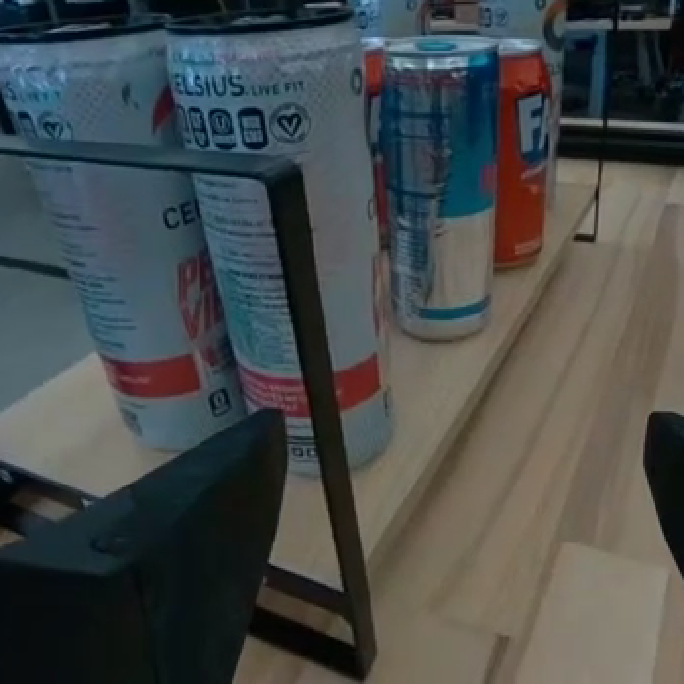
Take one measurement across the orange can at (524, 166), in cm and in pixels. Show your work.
Actual span ≈ 12.2 cm
Edge pixels: (522, 264), (527, 40)
Span in pixels = √((527 − 522)² + (264 − 40)²) = 224 px
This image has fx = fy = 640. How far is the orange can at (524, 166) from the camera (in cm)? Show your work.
Distance from the camera = focal length × actual span / span in pixels = 640 × 12.2 / 224 = 34.9 cm
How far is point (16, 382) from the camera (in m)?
1.883
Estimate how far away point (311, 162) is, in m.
0.180
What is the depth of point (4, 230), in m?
2.965
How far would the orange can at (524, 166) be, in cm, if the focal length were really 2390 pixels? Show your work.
Distance from the camera = focal length × actual span / span in pixels = 2390 × 12.2 / 224 = 130.2 cm
